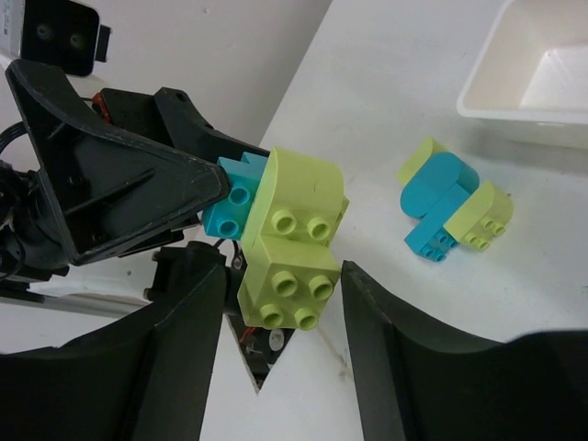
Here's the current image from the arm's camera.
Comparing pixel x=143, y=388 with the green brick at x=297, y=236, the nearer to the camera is pixel x=143, y=388.
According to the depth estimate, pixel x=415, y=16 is seventeen inches from the camera.
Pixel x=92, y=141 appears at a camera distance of seven inches.
